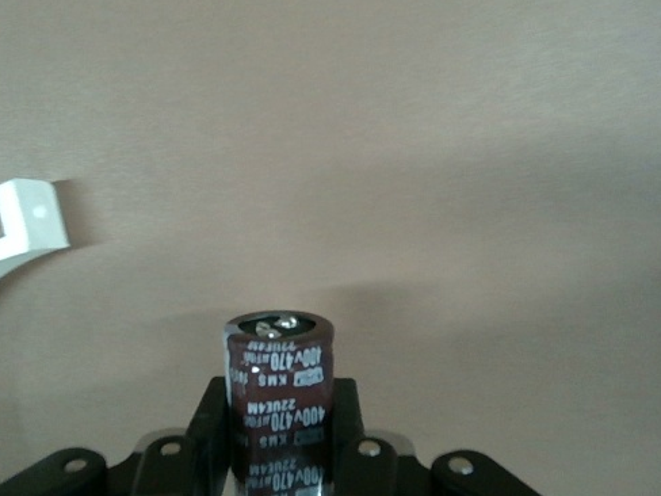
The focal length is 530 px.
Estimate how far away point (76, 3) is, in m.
0.192
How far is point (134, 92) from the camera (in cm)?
19.4
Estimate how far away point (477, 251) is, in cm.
19.8
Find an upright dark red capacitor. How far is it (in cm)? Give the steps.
Pixel: (279, 378)
Edge pixels: (233, 428), (327, 428)
Size in pixels = 327 - 233 = 94 px
Real size ~ 2.4 cm
Distance = focal length * real size / size in pixels = 530 * 2.4 / 94 = 13.5 cm
